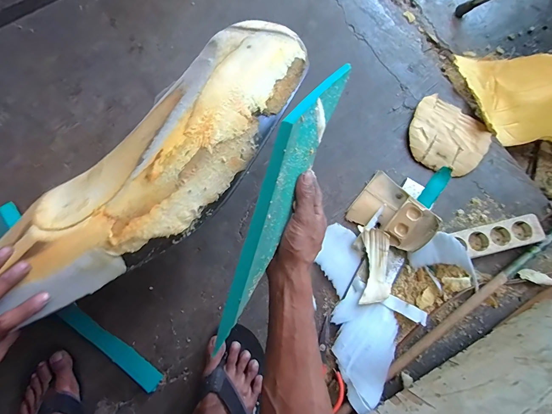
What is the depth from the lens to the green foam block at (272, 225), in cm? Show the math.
Edge pixels: (334, 71), (213, 355)
Real size across the line of sight ≈ 37.7 cm
Size in pixels = √((334 − 213)² + (355 − 71)²) = 309 px
Focal length ≈ 300 px
Depth = focal length × real size ÷ size in pixels = 300 × 37.7 ÷ 309 = 36.6 cm
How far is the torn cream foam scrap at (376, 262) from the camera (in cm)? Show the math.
Edge pixels: (376, 228), (374, 303)
Real size across the line of sight ≈ 14.8 cm
Size in pixels = √((376 − 374)² + (303 − 228)²) = 75 px
Depth = focal length × real size ÷ size in pixels = 300 × 14.8 ÷ 75 = 59.2 cm
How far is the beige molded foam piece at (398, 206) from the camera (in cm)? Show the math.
Edge pixels: (360, 191), (426, 243)
Real size across the line of sight ≈ 17.0 cm
Size in pixels = √((426 − 360)² + (243 − 191)²) = 84 px
Depth = focal length × real size ÷ size in pixels = 300 × 17.0 ÷ 84 = 60.7 cm
